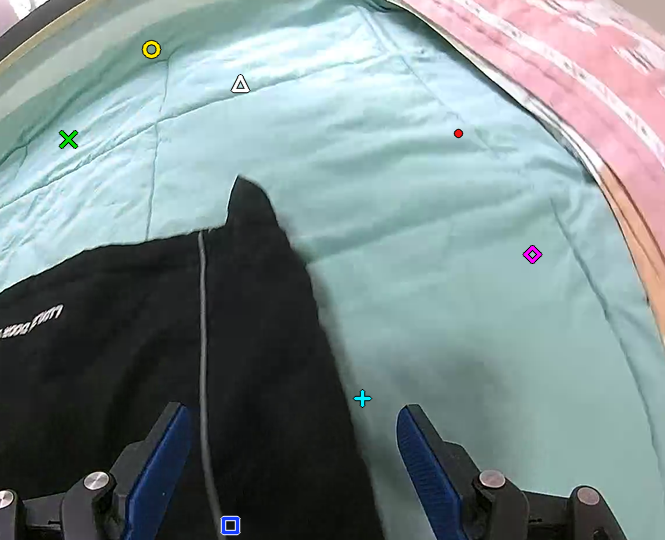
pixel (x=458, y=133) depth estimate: 36 cm.
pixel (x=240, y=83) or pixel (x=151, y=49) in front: Pixel (x=240, y=83).
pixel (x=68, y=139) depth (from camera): 52 cm.
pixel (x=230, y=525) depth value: 16 cm.
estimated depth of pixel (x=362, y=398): 23 cm.
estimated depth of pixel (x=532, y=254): 27 cm.
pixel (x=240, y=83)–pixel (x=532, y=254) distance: 46 cm.
